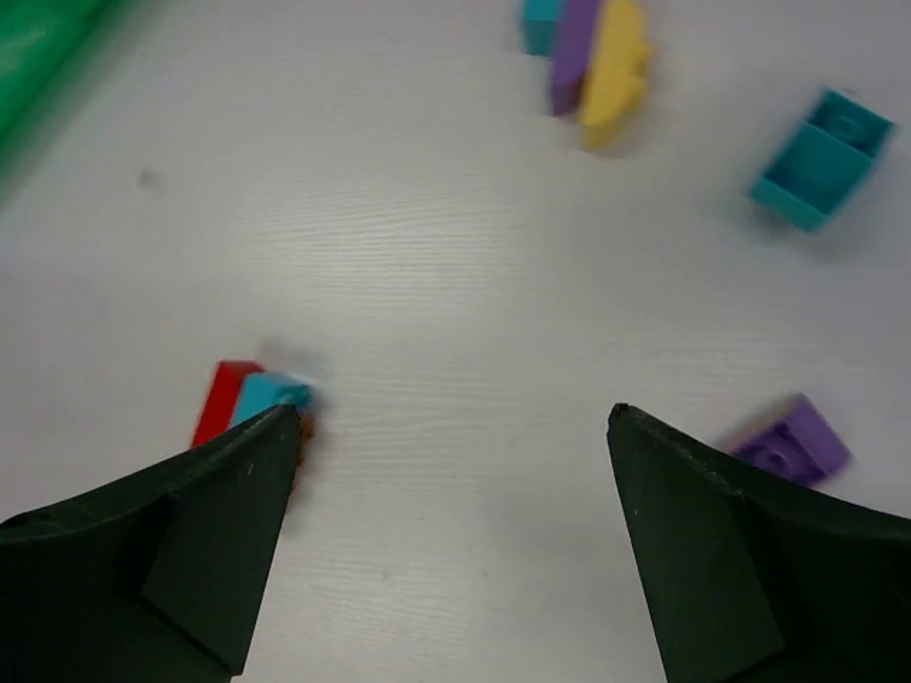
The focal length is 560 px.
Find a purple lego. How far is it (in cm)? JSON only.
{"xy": [577, 24], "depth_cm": 25.5}
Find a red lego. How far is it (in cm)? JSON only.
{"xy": [225, 373], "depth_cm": 28.9}
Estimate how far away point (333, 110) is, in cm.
31.8
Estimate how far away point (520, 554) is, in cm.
27.8
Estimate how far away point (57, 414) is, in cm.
35.5
